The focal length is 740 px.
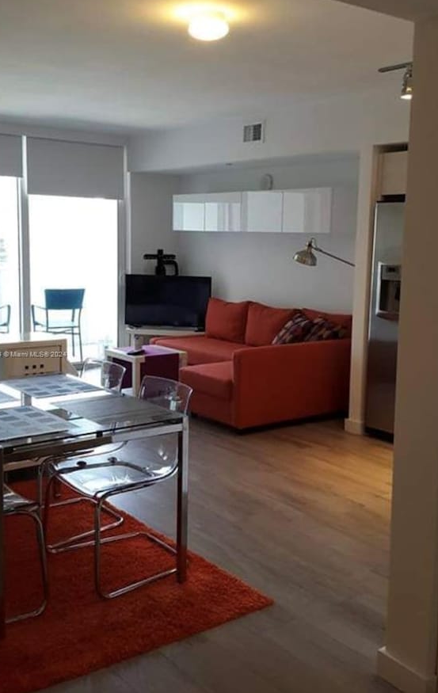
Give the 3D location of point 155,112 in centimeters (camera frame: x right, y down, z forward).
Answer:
(-56, -207, 661)

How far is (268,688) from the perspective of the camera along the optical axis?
252cm

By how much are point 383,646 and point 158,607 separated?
0.92 m

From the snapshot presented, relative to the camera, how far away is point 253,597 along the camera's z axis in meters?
3.12

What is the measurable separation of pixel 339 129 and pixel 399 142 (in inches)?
24.7

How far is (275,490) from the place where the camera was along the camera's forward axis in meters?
4.48

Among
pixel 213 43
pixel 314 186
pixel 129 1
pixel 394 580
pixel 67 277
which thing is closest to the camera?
pixel 394 580

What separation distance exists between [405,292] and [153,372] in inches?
164

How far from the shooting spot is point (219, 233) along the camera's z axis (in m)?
8.01

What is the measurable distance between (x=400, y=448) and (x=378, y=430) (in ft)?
10.7

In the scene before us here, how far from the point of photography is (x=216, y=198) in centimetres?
729

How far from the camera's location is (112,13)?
376 cm

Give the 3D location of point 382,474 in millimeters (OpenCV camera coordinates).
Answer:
(1063, 827, 4822)

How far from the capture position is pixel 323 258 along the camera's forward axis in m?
6.83

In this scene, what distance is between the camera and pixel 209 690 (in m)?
2.50

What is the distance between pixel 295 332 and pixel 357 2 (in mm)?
4170

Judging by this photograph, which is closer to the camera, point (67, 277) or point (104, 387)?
point (104, 387)

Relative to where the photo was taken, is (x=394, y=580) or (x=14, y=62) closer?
(x=394, y=580)

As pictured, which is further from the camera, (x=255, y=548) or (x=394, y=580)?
(x=255, y=548)

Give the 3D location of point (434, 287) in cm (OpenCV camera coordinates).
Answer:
(67, -18, 232)

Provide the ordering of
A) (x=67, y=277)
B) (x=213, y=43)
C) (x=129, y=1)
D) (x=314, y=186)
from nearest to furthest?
1. (x=129, y=1)
2. (x=213, y=43)
3. (x=314, y=186)
4. (x=67, y=277)

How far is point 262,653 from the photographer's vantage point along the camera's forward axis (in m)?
2.72

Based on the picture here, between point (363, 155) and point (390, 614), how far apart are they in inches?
151
